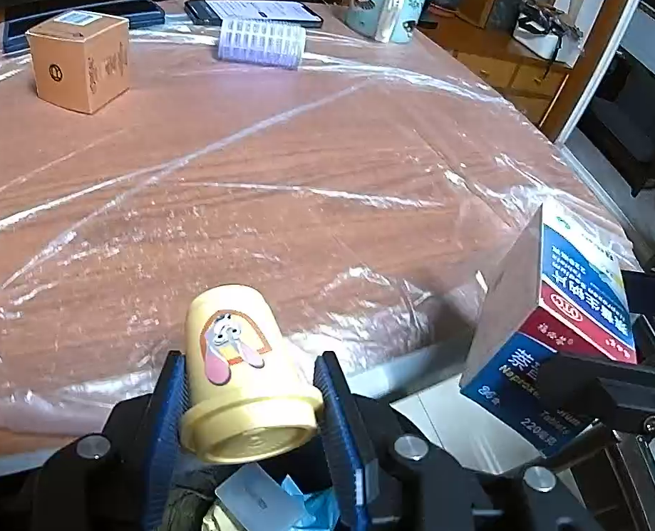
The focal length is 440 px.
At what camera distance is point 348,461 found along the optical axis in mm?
80

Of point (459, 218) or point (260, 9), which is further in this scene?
point (260, 9)

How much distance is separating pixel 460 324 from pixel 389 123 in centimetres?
17.9

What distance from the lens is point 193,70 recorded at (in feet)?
1.038

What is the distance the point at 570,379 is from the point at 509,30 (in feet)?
7.991

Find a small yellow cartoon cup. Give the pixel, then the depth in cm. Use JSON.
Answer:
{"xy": [240, 368], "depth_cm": 9.8}

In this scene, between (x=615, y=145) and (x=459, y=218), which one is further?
(x=615, y=145)

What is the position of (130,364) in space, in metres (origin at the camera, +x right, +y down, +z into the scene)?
(-0.080, 0.041, 0.163)

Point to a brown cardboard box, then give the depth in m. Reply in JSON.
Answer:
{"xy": [80, 62], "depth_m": 0.223}

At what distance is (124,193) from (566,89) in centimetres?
261.4

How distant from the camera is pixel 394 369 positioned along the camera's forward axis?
188mm

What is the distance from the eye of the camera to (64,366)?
0.500 feet

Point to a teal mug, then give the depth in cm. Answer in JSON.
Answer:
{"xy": [390, 1], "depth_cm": 41.0}

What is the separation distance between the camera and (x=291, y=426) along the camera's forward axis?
0.093m

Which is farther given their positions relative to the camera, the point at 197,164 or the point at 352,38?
the point at 352,38

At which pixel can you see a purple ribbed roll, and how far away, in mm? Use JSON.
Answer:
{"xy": [261, 44], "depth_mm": 328}

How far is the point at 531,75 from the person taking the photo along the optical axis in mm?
1930

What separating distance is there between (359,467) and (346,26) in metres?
0.501

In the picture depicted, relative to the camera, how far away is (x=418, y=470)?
0.075m

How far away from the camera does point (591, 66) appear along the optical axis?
194.7 cm

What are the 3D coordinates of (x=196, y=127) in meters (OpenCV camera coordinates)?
(-0.084, -0.092, 0.269)

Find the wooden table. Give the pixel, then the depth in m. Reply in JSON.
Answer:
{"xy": [126, 225], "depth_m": 0.205}
